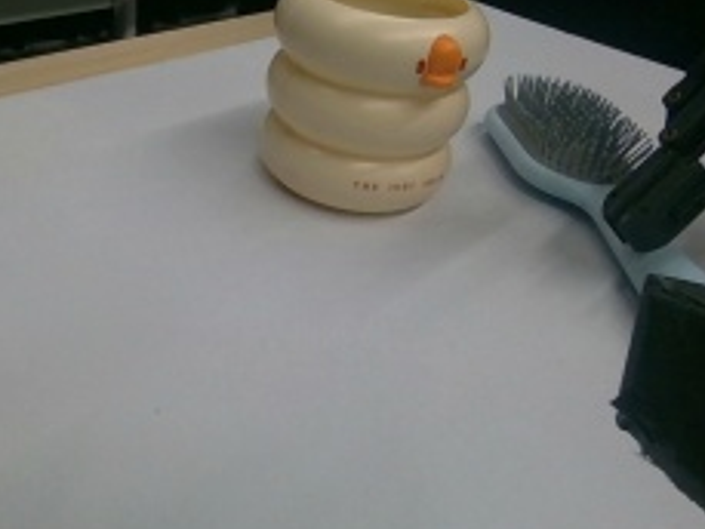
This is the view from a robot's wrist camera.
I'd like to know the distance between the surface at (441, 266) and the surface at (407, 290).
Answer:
30 mm.
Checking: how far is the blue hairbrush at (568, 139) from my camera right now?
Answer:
408 mm.
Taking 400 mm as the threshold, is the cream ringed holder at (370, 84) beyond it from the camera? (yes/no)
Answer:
No.
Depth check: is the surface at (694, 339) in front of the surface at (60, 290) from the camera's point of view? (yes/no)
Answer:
Yes.
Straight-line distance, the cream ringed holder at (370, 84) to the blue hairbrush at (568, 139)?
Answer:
155 mm.
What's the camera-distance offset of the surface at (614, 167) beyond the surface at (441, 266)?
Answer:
65 mm.
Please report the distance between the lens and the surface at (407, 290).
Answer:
309 mm.
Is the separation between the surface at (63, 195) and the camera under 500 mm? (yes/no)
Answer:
Yes.
